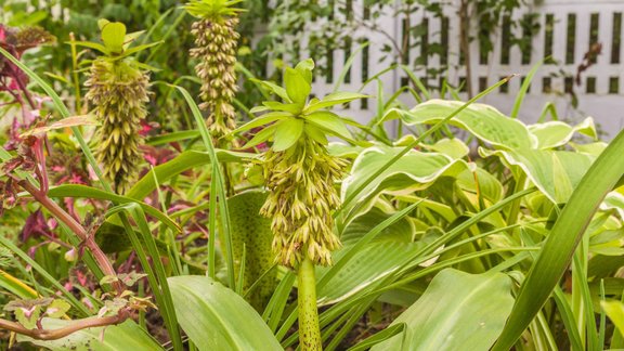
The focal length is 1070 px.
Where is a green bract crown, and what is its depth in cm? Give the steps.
Location: (298, 112)
Opposite edges: (233, 131), (366, 95)
Span in the image = sqrt((366 - 233)^2 + (131 - 95)^2) = 138 px
Actual span: about 9.7 cm
Distance = focal length * actual span / span in the image = 1070 * 9.7 / 138 = 75.2 cm
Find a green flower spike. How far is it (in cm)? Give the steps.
Location: (300, 166)
Opposite edges: (298, 64), (302, 259)
Span in the image = sqrt((302 - 298)^2 + (259 - 64)^2) = 195 px
Actual span: about 14.0 cm
Distance = focal length * actual span / span in the image = 1070 * 14.0 / 195 = 76.8 cm
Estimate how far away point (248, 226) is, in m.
1.051
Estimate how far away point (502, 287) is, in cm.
91.9
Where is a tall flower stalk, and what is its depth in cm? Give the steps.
Location: (117, 104)
Opposite edges: (115, 24), (121, 193)
Span in the image = sqrt((121 - 115)^2 + (193 - 24)^2) = 169 px
Actual span: about 15.5 cm
Distance = focal length * actual span / span in the image = 1070 * 15.5 / 169 = 98.1 cm
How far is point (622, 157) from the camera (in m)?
0.713
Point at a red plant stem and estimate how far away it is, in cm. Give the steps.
Location: (75, 230)
Opposite edges: (24, 180), (122, 290)
Span in the image = sqrt((122 - 24)^2 + (290 - 180)^2) = 147 px
Actual span: about 11.3 cm
Distance = focal length * actual span / span in the image = 1070 * 11.3 / 147 = 82.3 cm
